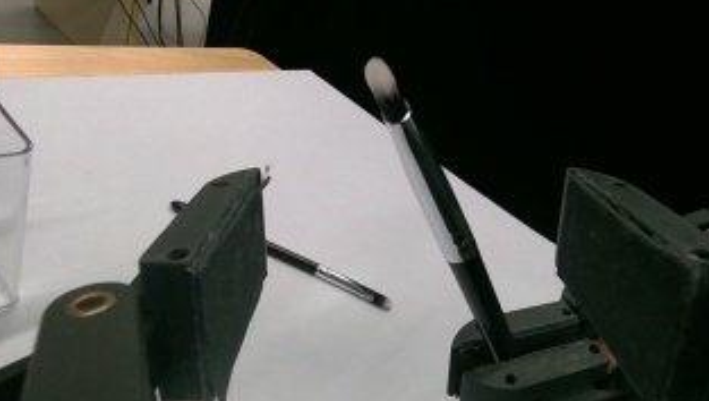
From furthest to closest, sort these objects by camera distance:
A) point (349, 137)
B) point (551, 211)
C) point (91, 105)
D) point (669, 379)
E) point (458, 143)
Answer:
1. point (458, 143)
2. point (551, 211)
3. point (349, 137)
4. point (91, 105)
5. point (669, 379)

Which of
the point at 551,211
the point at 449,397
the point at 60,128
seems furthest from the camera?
the point at 551,211

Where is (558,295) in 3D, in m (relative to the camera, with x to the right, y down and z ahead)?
(0.169, 0.079, 0.409)

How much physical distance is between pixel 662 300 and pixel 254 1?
59.18 inches

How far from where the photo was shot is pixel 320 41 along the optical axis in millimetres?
1474

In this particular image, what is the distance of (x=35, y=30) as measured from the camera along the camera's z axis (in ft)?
5.546

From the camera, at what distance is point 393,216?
0.411 m

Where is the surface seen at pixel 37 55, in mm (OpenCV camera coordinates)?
(-284, -130, 435)

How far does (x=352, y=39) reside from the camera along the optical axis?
4.589ft

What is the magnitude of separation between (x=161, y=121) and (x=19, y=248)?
20.3 cm

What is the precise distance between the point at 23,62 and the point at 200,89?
0.146 metres

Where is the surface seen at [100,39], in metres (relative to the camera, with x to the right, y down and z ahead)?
(-0.853, -0.541, 1.631)

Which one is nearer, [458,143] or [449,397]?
[449,397]

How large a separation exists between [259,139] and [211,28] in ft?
3.868

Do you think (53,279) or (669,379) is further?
(53,279)

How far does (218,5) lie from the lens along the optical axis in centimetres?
141.8

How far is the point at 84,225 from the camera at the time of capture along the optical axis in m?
0.278

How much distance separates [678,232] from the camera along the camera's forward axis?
0.077 m

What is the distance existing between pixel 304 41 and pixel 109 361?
1547 millimetres

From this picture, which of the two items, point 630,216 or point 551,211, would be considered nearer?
point 630,216

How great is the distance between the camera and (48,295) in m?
0.236

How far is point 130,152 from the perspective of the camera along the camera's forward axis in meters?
0.345

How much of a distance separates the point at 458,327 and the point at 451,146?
984 millimetres
